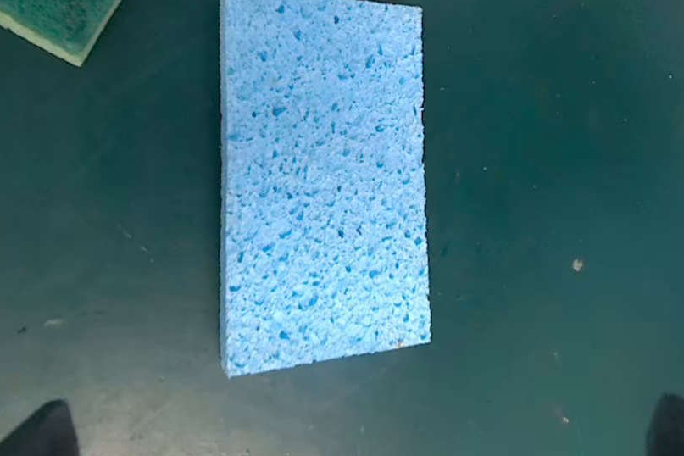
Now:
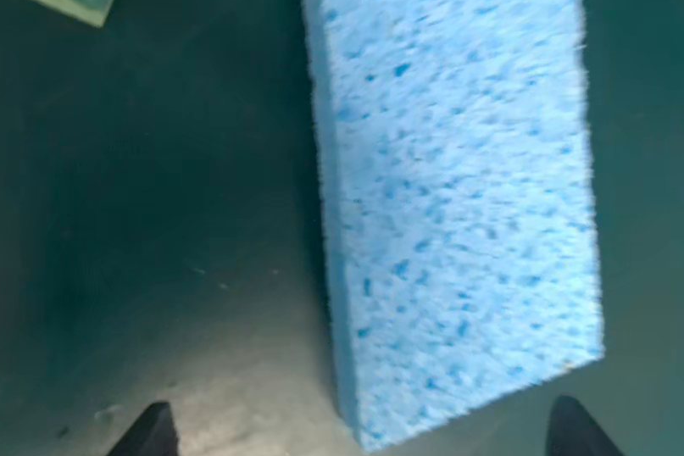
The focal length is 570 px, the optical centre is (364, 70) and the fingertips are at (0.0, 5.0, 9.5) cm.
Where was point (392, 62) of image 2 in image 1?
[272, 105]
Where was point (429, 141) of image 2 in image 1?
[296, 161]
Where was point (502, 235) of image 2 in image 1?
[349, 235]
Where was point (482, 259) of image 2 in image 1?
[332, 251]
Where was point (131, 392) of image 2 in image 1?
[73, 311]
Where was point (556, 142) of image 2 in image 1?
[398, 174]
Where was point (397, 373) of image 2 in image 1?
[259, 322]
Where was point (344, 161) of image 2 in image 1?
[231, 168]
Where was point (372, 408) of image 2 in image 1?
[237, 344]
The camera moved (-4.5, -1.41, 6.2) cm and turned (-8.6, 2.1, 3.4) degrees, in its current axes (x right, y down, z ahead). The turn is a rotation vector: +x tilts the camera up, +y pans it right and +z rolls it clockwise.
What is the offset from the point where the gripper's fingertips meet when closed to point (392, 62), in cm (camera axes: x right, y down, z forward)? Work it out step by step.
Match in image 1: (272, 105)
Lens distortion: small
With the camera's turn undone = (272, 105) rotated by (8.6, -2.1, -3.4) degrees = (250, 25)
Shift in x = 250 - 392 = -142 px
Pixels from centre = 250 - 364 = -114 px
Depth = (focal length * move right - pixels from centre * move ahead) / shift = (570 * (-4.5) - (-114) * 6.2) / (-142) = (-2565 - (-706.8)) / (-142) = -1858.2 / (-142) = 13.1 cm
Right of the camera = (x - centre x) * depth / focal length = (392 - 364) * 13.1 / 570 = 0.6 cm
Down from the camera = (y - centre y) * depth / focal length = (62 - 70) * 13.1 / 570 = -0.2 cm
Offset = (right, down, depth) - fingertips = (0.6, -0.2, 13.1) - (0.0, 5.0, 9.5) = (0.6, -5.2, 3.6) cm
Between the fingers? no
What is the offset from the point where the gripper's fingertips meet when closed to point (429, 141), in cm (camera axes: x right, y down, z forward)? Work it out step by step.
Match in image 1: (296, 161)
Lens distortion: small
With the camera's turn undone = (296, 161) rotated by (8.6, -2.1, -3.4) degrees = (279, 79)
Shift in x = 279 - 429 = -150 px
Pixels from centre = 279 - 364 = -85 px
Depth = (focal length * move right - pixels from centre * move ahead) / shift = (570 * (-4.5) - (-85) * 6.2) / (-150) = (-2565 - (-527)) / (-150) = -2038 / (-150) = 13.6 cm
Right of the camera = (x - centre x) * depth / focal length = (429 - 364) * 13.6 / 570 = 1.6 cm
Down from the camera = (y - centre y) * depth / focal length = (141 - 70) * 13.6 / 570 = 1.7 cm
Offset = (right, down, depth) - fingertips = (1.6, 1.7, 13.6) - (0.0, 5.0, 9.5) = (1.6, -3.3, 4.1) cm
Between the fingers? no
